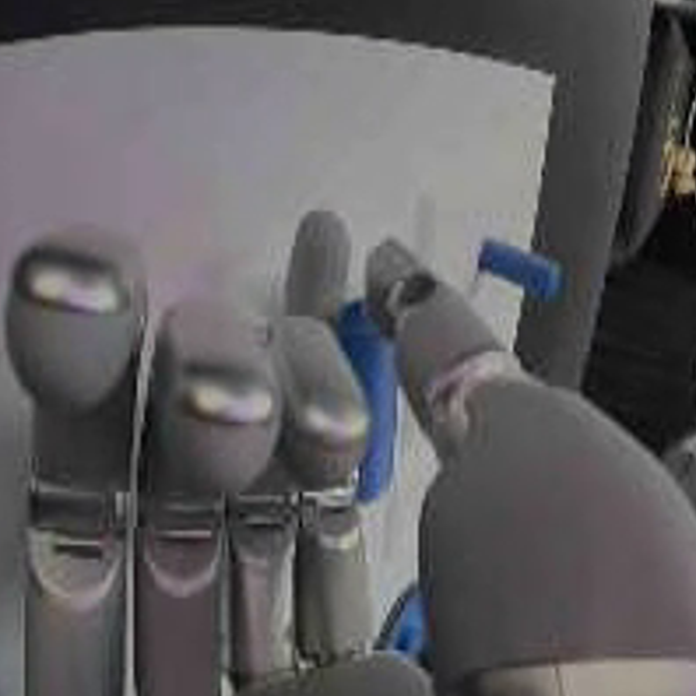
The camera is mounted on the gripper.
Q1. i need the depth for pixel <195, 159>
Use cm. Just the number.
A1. 11

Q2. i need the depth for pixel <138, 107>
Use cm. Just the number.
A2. 10

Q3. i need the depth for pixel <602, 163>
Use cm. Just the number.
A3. 44

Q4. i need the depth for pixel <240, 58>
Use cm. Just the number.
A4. 11

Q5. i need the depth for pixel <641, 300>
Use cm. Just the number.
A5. 214

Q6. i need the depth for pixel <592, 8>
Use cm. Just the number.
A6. 31

